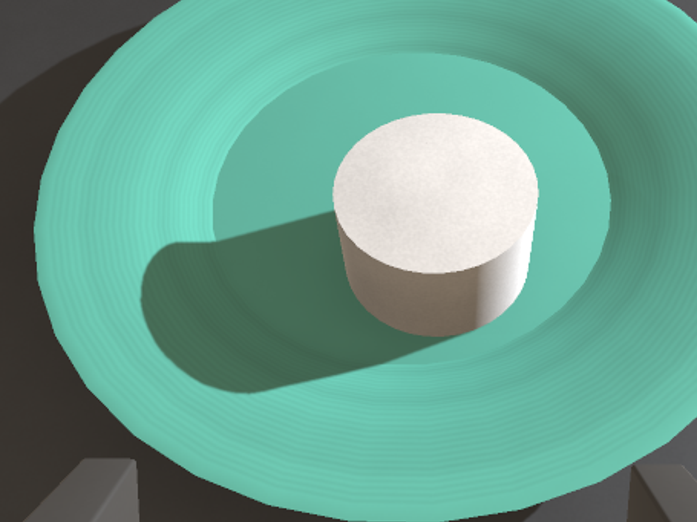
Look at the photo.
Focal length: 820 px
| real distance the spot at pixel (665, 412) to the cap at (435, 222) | 6 centimetres |
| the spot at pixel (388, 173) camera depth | 18 centimetres |
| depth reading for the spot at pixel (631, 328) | 17 centimetres |
